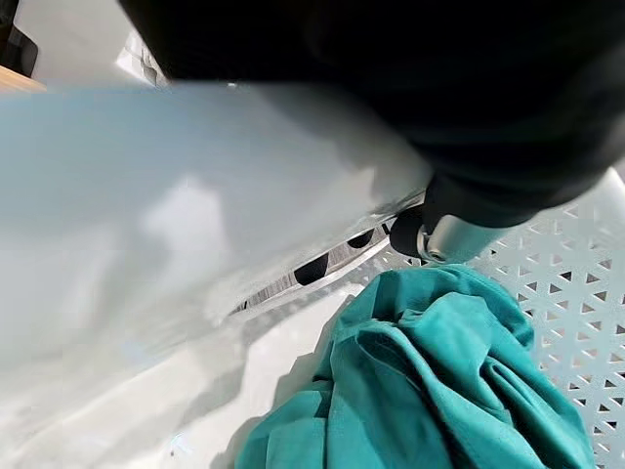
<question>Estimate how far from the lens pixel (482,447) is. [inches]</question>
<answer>4.1 in or so.</answer>
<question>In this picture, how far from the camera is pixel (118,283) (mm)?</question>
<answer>Close to 54 mm.</answer>
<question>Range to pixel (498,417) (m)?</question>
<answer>0.114 m, roughly.</answer>
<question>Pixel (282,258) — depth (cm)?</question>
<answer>Maybe 7.3 cm.</answer>
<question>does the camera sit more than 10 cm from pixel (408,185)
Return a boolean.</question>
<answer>False</answer>
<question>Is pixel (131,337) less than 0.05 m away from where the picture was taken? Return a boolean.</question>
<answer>False</answer>
